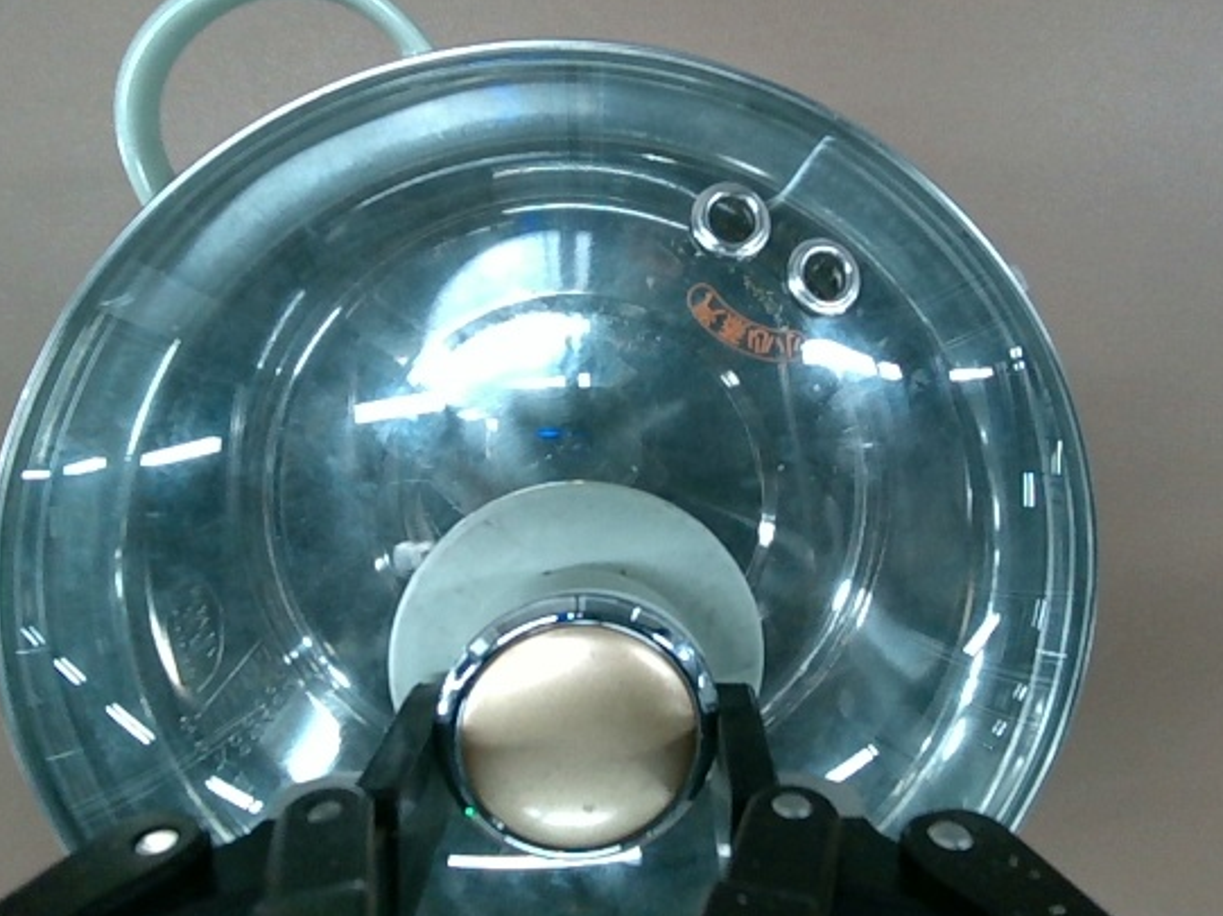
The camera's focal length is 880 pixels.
<question>Set the gripper width for the round metal knob at x=582, y=736: how wide is it in centimetres? Reply in plain English.</question>
<answer>It measures about 4.1 centimetres.</answer>
<question>How far back from the lens is the round metal knob at x=582, y=736 in centimetres? Reply in plain English.</question>
<answer>Maybe 14.2 centimetres.</answer>
